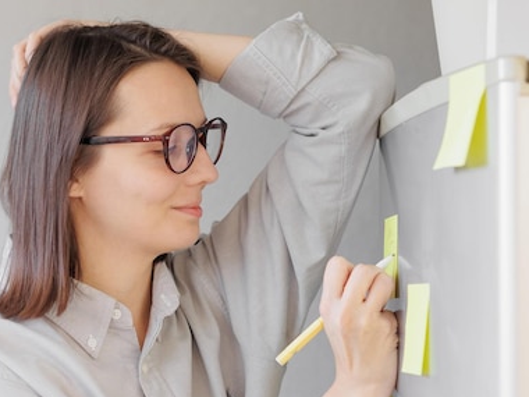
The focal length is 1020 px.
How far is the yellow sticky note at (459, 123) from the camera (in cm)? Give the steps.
Endpoints: (472, 65), (454, 169)
Real span ≈ 8.6 cm
Apparent span = √((472 − 454)² + (169 − 65)²) = 106 px
Depth = focal length × real span / apparent span = 1020 × 8.6 / 106 = 82.8 cm
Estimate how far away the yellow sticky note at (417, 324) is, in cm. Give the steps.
Endpoints: (416, 283), (415, 375)
Real span ≈ 9.4 cm
Apparent span = √((416 − 415)² + (375 − 283)²) = 92 px
Depth = focal length × real span / apparent span = 1020 × 9.4 / 92 = 104.2 cm
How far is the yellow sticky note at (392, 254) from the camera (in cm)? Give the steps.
Endpoints: (393, 215), (393, 297)
Real span ≈ 9.9 cm
Apparent span = 297 − 215 = 82 px
Depth = focal length × real span / apparent span = 1020 × 9.9 / 82 = 123.1 cm
